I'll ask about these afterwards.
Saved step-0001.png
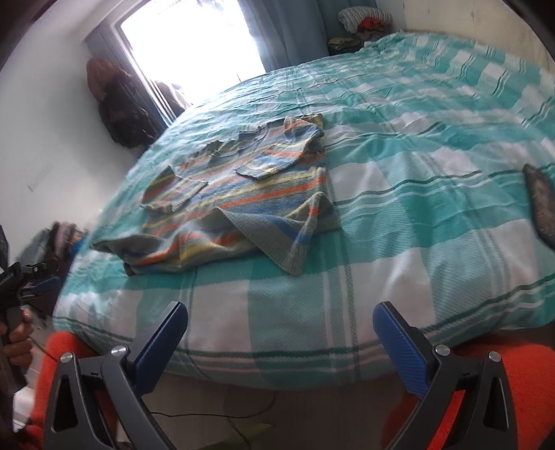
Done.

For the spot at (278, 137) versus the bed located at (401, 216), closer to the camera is the bed located at (401, 216).
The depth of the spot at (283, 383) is nineteen centimetres.
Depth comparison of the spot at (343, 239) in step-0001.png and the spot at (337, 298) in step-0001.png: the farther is the spot at (343, 239) in step-0001.png.
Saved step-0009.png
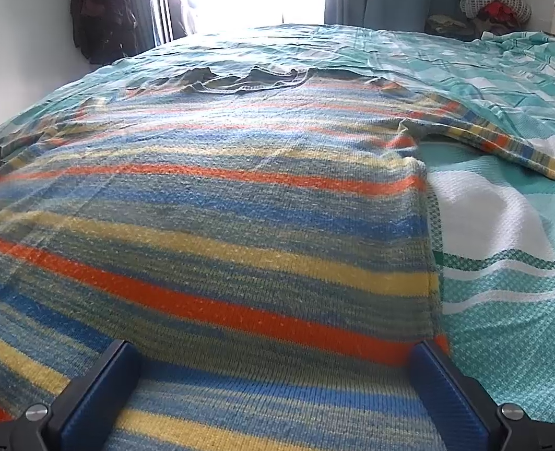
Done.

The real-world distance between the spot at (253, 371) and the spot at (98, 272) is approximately eight centimetres.
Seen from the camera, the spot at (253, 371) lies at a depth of nine centimetres.
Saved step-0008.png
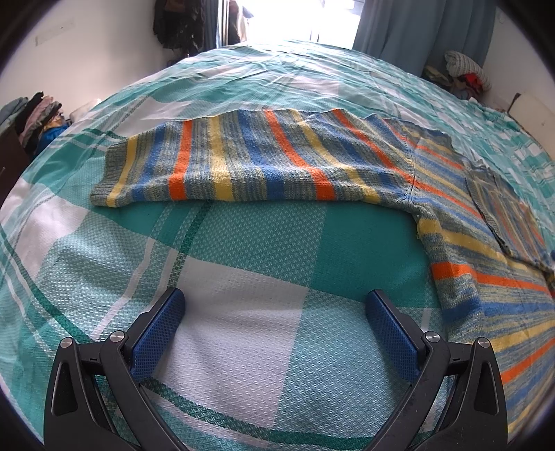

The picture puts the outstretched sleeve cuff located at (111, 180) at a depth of thirteen centimetres.
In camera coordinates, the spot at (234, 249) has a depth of ten centimetres.
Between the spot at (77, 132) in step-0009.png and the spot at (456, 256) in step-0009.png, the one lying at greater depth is the spot at (77, 132) in step-0009.png.
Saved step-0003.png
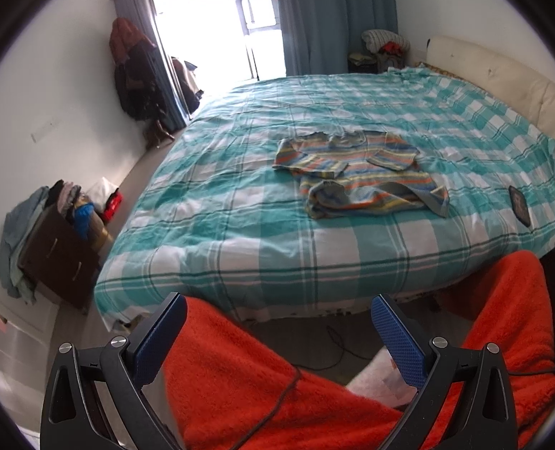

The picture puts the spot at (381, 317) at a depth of ten centimetres.
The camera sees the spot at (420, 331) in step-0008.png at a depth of six centimetres.
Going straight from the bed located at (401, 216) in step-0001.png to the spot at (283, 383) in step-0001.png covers twenty-two centimetres.
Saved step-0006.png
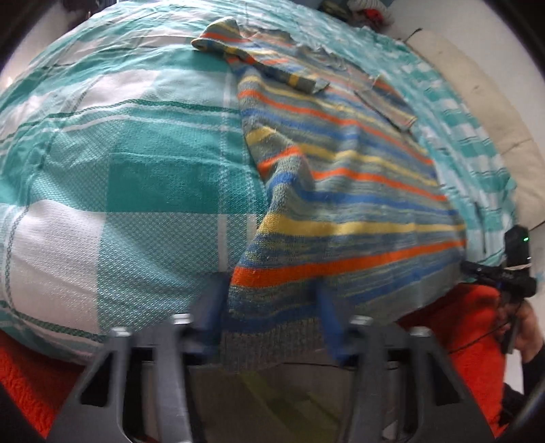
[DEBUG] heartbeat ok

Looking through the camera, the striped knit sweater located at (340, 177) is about sixteen centimetres away.
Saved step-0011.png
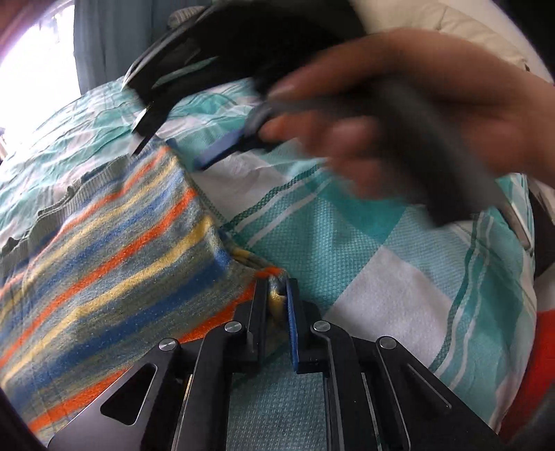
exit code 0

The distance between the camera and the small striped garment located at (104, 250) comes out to thirteen centimetres.
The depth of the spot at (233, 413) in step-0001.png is forty-eight centimetres.
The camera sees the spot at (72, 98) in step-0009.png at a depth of fifty centimetres.
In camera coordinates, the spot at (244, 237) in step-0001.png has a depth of twenty-five centimetres.
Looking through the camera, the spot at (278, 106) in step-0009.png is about twenty-nine centimetres away.
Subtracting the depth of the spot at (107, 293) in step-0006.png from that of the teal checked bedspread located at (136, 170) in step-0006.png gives three centimetres.
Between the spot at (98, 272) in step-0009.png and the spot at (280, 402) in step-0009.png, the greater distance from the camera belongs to the spot at (98, 272) in step-0009.png.
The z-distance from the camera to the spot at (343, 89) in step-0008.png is twenty-seven centimetres.
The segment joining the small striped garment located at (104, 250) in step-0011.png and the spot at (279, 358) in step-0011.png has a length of fifteen centimetres.
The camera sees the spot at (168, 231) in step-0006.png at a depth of ten centimetres.
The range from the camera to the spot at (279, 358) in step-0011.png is ten centimetres.
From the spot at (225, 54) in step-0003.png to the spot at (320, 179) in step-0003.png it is three hundred eighteen centimetres.
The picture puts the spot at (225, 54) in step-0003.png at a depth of two hundred forty-four centimetres.
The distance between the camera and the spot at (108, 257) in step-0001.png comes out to thirty-nine centimetres.
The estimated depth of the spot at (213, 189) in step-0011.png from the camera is seventeen centimetres.
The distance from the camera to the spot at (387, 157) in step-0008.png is sixteen centimetres.
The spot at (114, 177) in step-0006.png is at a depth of ten centimetres.
